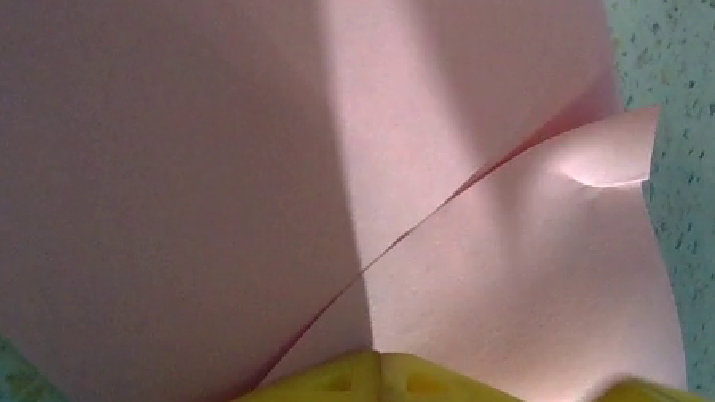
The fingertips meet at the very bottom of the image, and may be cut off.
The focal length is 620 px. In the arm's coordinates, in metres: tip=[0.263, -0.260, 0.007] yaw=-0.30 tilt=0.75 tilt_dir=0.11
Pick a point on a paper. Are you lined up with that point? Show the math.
Paper: at (200, 32)
Spot straight below the gripper: (370, 382)
Offset right in the picture: about -0.024 m
Offset up in the picture: about 0.052 m
Picture right, in the arm's axes = (cos(yaw), sin(yaw)) = (cos(-0.30), sin(-0.30)) = (0.955, -0.296)
Picture up, in the arm's axes = (-sin(yaw), cos(yaw)) = (0.296, 0.955)
Move = offset right * picture right + offset up * picture up = -0.024 * (0.955, -0.296) + 0.052 * (0.296, 0.955) = (-0.008, 0.057) m
Target = tip + move = (0.263, -0.260) + (-0.008, 0.057) = (0.255, -0.203) m
Distance to move = sqrt((-0.008)^2 + 0.057^2) = 0.058 m
Lined up (within 0.02 m)? 0.058 >= 0.02, so no
